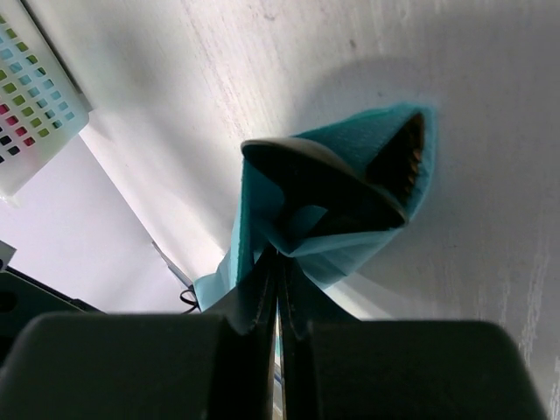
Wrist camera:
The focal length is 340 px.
Q1. what is distance of point column 61, row 167 to the camera
a: 40 cm b: 64 cm c: 25 cm
A1. b: 64 cm

Q2. Which one is deeper in the image, point column 107, row 307 or point column 525, row 18?
a: point column 525, row 18 b: point column 107, row 307
A2. b: point column 107, row 307

Q3. From where the camera stands, is point column 105, row 20 or point column 374, row 287 closer?
a: point column 105, row 20 b: point column 374, row 287
A3. b: point column 374, row 287

Q4. camera to point column 129, row 222 longer than camera to point column 54, row 94?
a: No b: Yes
A4. b: Yes

Q5. So how far is point column 525, row 18 from point column 61, row 167?
a: 35 cm b: 51 cm c: 75 cm d: 109 cm
A5. c: 75 cm

Q6. Measure the straight-line distance from point column 105, row 20 to point column 107, row 307.
a: 273 cm b: 143 cm c: 75 cm d: 521 cm
A6. c: 75 cm

